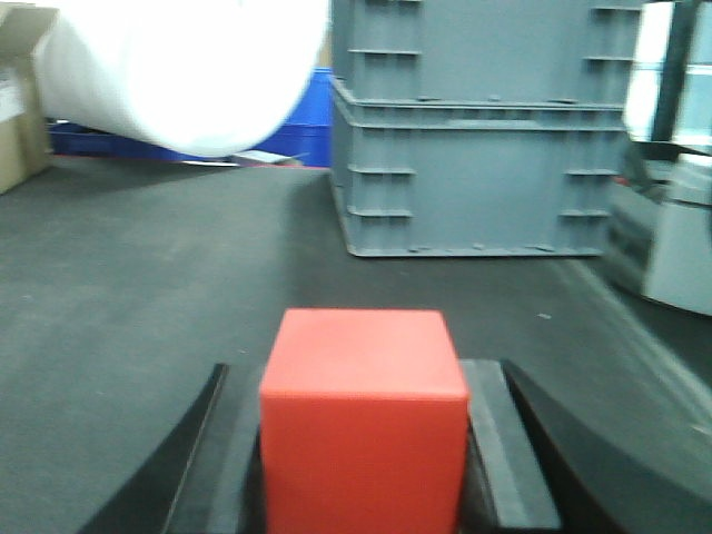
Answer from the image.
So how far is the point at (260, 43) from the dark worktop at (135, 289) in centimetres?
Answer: 76.0 cm
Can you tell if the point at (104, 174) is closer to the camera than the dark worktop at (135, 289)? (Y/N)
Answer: N
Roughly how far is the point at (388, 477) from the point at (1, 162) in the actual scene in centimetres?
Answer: About 120.8 cm apart.
